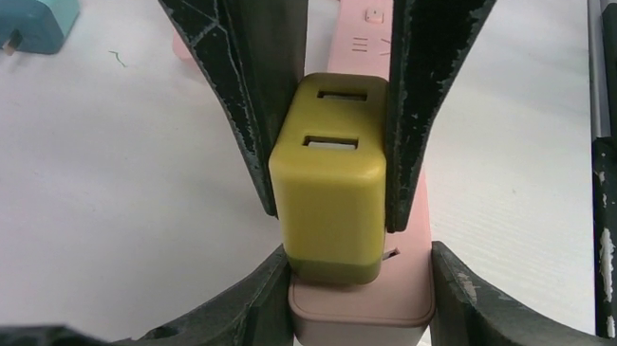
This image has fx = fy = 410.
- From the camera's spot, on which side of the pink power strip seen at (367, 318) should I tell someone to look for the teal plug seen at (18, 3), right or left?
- Left.
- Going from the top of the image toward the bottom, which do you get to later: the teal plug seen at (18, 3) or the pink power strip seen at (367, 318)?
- The pink power strip.
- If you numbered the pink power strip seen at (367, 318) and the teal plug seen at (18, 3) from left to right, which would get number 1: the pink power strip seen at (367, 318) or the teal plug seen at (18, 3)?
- The teal plug.
